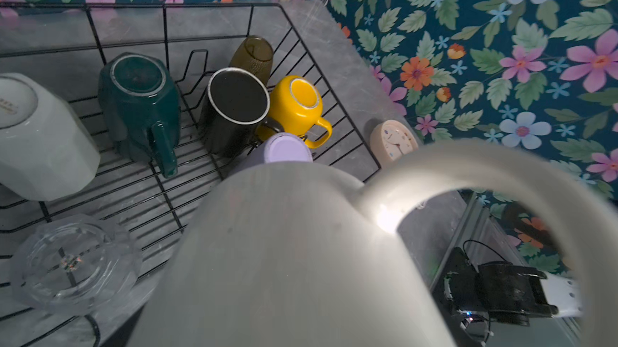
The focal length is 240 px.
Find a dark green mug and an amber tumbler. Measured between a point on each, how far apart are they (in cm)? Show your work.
Dark green mug: pixel (138, 99), depth ≈ 23.4 cm
Amber tumbler: pixel (253, 52), depth ≈ 36.8 cm
Gap in the image plane ≈ 13.2 cm
Depth gap = 36.8 - 23.4 = 13.4 cm
Distance = √(gap in the image plane² + depth gap²) = √(13.2² + 13.4²) = 18.8 cm
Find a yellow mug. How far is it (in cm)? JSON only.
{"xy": [298, 103], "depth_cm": 34.1}
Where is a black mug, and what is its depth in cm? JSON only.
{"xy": [233, 107], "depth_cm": 29.3}
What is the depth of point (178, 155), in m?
0.365
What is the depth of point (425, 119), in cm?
71.5
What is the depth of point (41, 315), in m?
0.244
